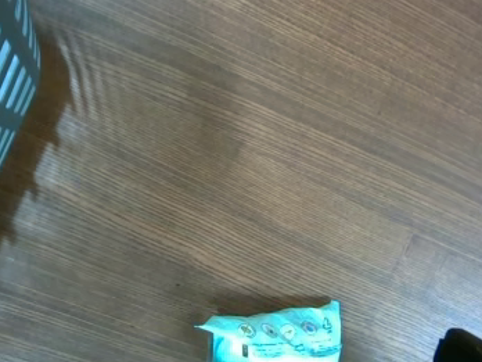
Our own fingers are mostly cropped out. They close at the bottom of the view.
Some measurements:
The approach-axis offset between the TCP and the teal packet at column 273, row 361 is 15.8 cm.
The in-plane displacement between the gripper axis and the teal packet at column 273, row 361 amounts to 4.1 cm right and 16.8 cm down.
